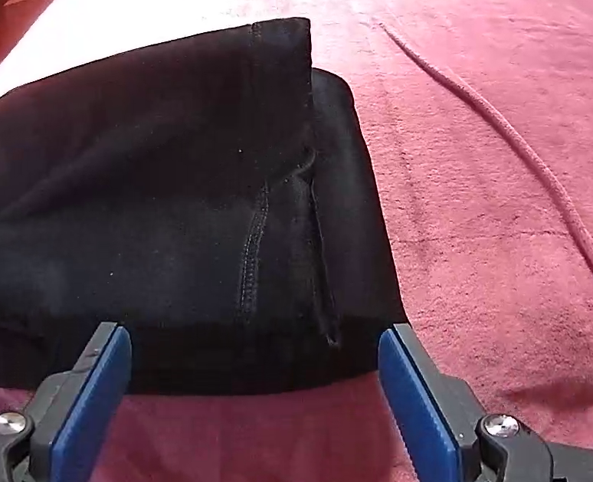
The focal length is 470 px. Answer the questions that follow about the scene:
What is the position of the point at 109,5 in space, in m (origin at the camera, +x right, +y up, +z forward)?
(-0.254, 0.323, 0.555)

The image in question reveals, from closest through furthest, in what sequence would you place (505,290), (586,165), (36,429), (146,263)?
1. (36,429)
2. (146,263)
3. (505,290)
4. (586,165)

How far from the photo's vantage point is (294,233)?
19.7cm

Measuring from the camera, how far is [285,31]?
0.257 m

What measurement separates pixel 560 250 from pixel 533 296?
40 mm

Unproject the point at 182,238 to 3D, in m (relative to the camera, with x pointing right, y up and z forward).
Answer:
(-0.050, 0.001, 0.205)

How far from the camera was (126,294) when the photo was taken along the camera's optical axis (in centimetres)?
18.1

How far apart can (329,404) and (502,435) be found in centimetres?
14.6

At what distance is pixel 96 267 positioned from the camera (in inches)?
7.63

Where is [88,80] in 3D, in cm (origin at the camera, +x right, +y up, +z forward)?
(-13.0, 10.1, 26.5)

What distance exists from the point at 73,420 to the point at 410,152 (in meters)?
0.282

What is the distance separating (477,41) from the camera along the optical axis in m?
0.415

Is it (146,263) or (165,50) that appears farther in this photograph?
(165,50)

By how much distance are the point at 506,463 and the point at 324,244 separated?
13.6 cm

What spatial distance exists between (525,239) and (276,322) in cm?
17.3

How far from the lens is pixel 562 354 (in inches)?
8.62

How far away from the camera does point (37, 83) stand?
0.277 m

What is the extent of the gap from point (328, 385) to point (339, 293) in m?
0.061

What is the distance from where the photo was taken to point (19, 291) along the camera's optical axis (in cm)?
17.9

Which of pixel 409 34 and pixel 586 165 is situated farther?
pixel 409 34

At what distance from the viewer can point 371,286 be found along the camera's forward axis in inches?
7.65

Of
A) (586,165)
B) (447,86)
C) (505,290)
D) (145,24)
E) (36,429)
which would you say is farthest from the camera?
(145,24)

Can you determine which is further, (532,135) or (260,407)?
(532,135)
